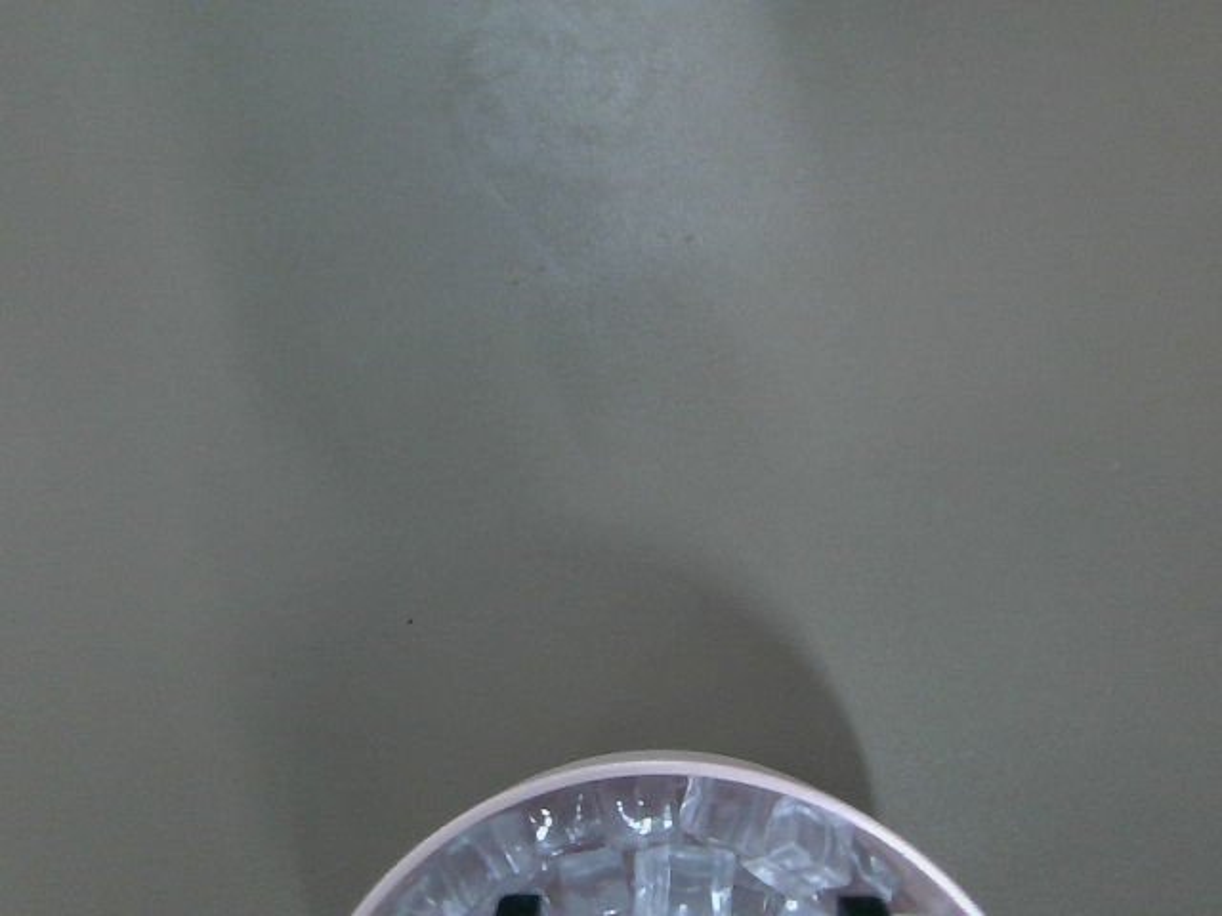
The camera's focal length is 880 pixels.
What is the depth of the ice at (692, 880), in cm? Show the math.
Real size ≈ 2.6 cm
Edges: (634, 880), (732, 880)
Size in the image = 732 - 634 = 98 px
Distance from the camera = focal length · real size / size in the image = 880 · 2.6 / 98 = 23.3 cm
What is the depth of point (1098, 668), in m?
0.310
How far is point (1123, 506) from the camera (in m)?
0.312
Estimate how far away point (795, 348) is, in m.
0.320
